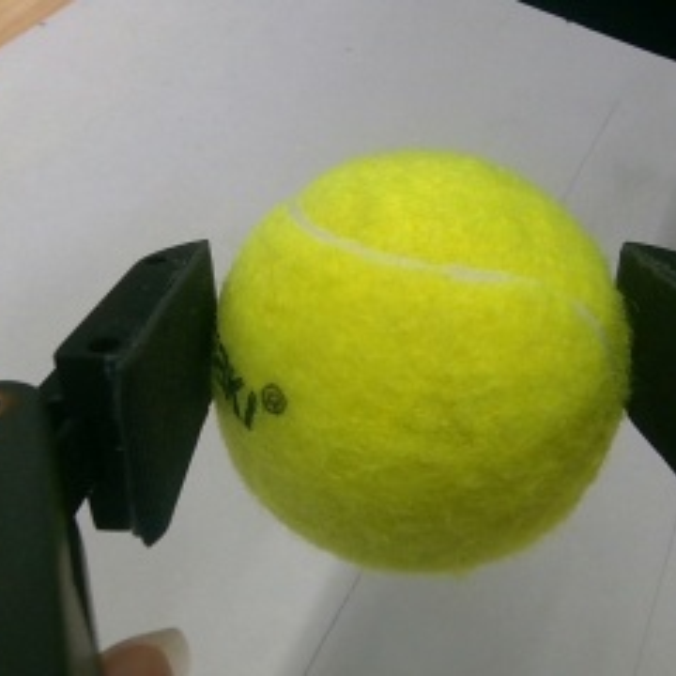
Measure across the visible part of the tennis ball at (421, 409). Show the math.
Real span ≈ 5.5 cm
Edges: (421, 150), (421, 570)
Apparent span = 570 - 150 = 420 px
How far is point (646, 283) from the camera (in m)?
0.097
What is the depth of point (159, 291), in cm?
8.6
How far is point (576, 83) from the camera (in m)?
0.364
